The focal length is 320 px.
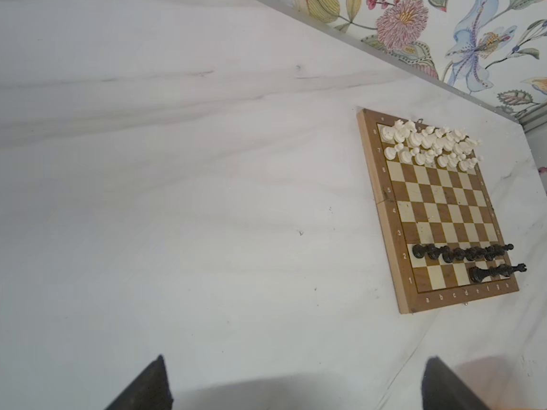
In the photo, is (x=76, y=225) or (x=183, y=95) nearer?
(x=76, y=225)

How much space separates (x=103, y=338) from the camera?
8.85 inches

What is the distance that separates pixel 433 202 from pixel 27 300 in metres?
0.420

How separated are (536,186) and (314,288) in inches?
23.44

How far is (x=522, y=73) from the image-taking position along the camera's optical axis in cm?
61.5

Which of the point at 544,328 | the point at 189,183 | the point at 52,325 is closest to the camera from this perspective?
the point at 52,325

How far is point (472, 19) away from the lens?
1.655 ft

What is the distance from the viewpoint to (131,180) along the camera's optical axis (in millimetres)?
265

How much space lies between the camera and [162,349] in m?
0.238

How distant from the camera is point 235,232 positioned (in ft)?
0.953

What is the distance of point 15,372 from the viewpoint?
202 millimetres

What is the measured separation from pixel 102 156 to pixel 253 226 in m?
0.133

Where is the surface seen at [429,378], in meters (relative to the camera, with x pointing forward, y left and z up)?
(0.088, -0.044, -0.046)

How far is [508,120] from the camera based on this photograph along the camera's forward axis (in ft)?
2.139

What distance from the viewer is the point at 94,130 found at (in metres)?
0.265

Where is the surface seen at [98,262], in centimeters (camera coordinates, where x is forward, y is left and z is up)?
(23.7, 12.2, -3.7)

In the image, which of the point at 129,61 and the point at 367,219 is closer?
the point at 129,61

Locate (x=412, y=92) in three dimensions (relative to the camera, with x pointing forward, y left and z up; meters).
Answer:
(0.503, -0.228, 0.172)

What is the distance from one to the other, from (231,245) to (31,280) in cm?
13.6

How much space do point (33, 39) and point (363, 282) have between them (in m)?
0.355

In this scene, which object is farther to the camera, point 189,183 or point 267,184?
point 267,184

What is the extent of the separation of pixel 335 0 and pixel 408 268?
36.8cm

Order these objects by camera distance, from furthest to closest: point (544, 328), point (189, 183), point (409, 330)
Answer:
point (544, 328)
point (409, 330)
point (189, 183)
